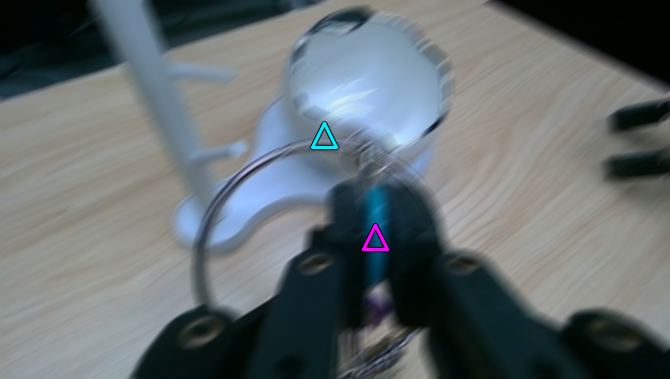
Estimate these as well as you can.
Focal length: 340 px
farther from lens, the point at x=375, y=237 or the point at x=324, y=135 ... The point at x=324, y=135.
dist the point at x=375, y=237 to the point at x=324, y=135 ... 16.2 centimetres.
